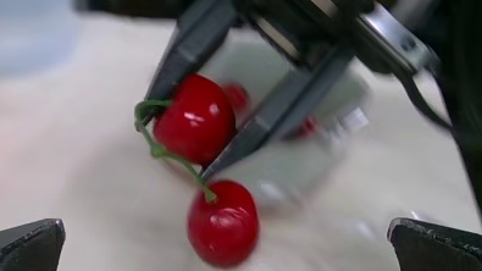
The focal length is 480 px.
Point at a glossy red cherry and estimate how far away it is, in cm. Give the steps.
Position in the image: (225, 222)
Opposite edges: (223, 181), (223, 267)
Span in the image = 267 - 181 = 86 px
Real span ≈ 2.8 cm
Distance = focal length · real span / span in the image = 480 · 2.8 / 86 = 15.6 cm
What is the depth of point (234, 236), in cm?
15.2
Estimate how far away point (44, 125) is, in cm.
47.5
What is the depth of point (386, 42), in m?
0.165
